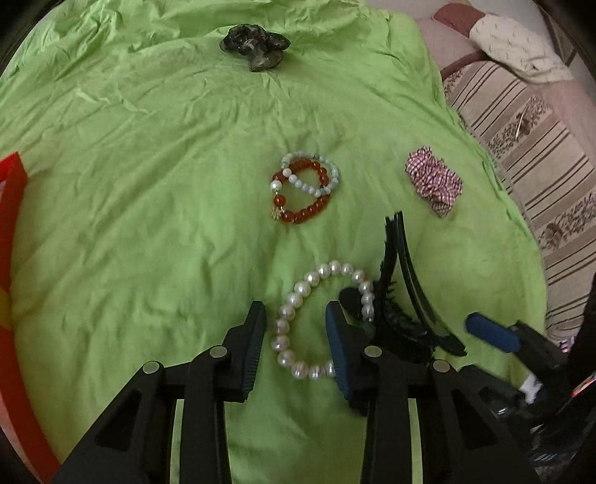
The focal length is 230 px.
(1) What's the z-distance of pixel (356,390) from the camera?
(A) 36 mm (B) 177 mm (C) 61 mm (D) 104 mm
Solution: C
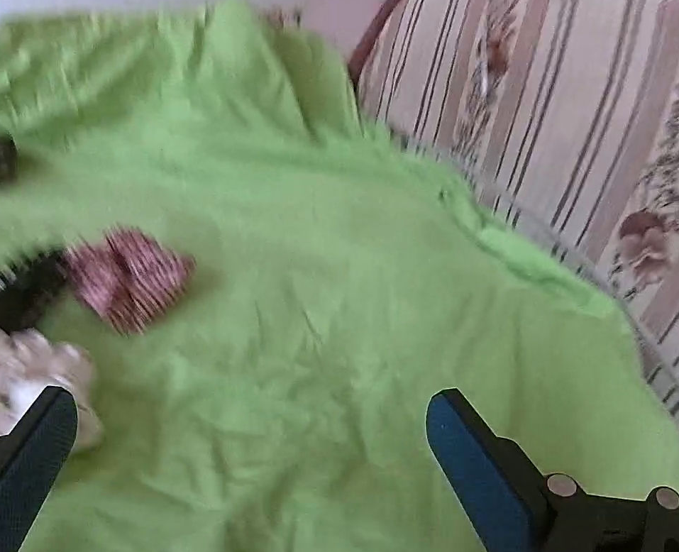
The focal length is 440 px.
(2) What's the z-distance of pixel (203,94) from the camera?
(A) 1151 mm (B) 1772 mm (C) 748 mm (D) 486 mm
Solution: D
